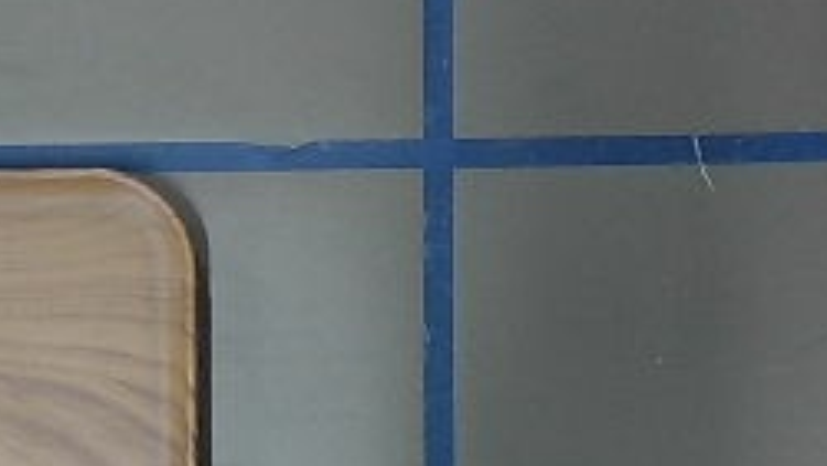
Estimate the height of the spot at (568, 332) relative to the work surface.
0.0 centimeters
